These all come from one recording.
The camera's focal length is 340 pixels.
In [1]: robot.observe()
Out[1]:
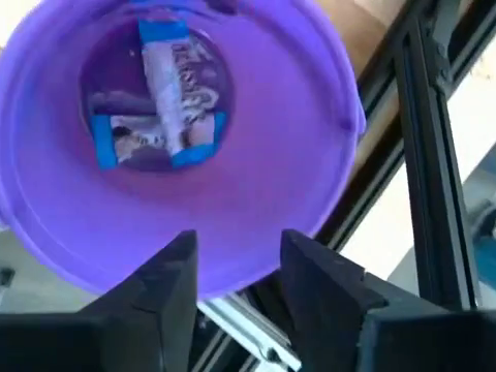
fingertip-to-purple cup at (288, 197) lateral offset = right: 3 centimeters
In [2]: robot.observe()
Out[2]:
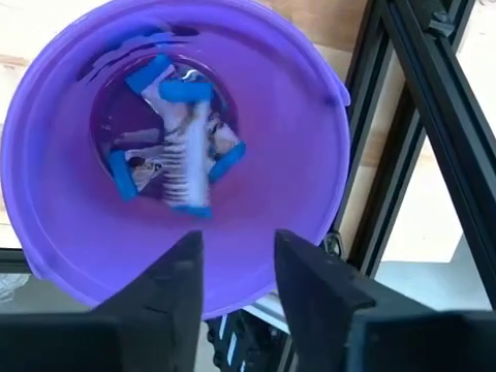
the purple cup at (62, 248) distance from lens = 15 centimeters
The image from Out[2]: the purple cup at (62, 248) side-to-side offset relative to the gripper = left: 8 centimeters
